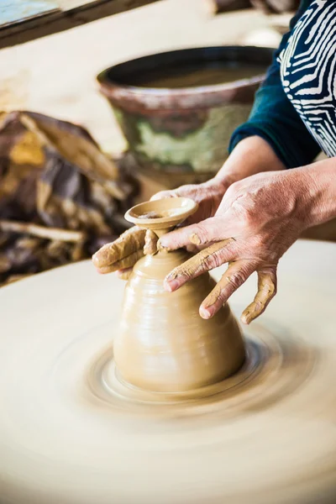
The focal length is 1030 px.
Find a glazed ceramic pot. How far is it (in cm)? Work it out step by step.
Position in the image: (185, 107)
Edges: (121, 128), (270, 61)
Size in the image = √((270 - 121)² + (128 - 61)²) = 163 px
Actual size ≈ 29.0 cm
Distance from the camera = focal length · actual size / size in the image = 1030 · 29.0 / 163 = 183.3 cm
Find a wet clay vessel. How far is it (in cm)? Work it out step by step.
Position in the image: (172, 317)
Edges: (152, 202), (184, 390)
Size in the image = √((184 - 152)² + (390 - 202)²) = 191 px
Actual size ≈ 17.7 cm
Distance from the camera = focal length · actual size / size in the image = 1030 · 17.7 / 191 = 95.5 cm
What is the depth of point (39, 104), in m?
2.377
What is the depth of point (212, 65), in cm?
198.1
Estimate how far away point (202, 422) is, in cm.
90.2
